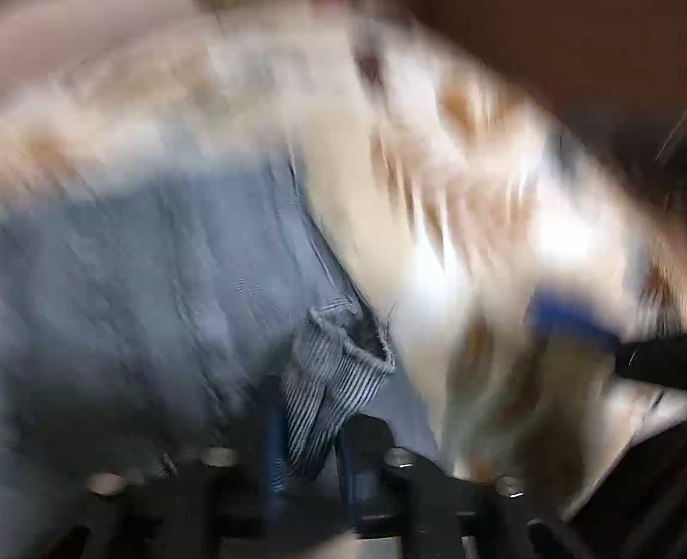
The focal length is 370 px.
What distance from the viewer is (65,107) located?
282mm

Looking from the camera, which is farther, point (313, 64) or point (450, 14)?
point (450, 14)

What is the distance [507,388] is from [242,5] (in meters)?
0.64

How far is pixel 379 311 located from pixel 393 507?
0.12 metres

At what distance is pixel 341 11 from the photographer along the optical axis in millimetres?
534

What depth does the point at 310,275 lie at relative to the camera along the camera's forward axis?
0.574 feet

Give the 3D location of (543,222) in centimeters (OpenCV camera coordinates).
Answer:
(15.9, -4.6, 25.7)

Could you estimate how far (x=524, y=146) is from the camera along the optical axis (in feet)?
1.06

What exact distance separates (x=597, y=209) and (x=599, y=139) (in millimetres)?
160

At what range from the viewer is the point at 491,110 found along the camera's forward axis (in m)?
0.35

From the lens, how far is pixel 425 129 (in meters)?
0.31

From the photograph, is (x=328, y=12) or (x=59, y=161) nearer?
(x=59, y=161)

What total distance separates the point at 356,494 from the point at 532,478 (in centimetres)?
13.4

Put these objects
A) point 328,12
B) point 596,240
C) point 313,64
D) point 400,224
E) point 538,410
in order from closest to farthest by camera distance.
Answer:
1. point 538,410
2. point 400,224
3. point 596,240
4. point 313,64
5. point 328,12

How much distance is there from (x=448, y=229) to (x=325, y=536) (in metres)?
0.19

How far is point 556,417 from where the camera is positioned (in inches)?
6.59

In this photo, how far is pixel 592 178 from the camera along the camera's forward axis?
325 millimetres

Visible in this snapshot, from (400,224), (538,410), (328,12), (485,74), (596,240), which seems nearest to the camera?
(538,410)

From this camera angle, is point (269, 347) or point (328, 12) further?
point (328, 12)

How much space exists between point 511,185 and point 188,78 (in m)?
0.34

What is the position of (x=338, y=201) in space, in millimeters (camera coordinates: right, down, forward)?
(-2, -46, 214)

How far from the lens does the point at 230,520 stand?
0.06 meters

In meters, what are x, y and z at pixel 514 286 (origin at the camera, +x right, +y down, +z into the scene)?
(0.107, 0.003, 0.211)
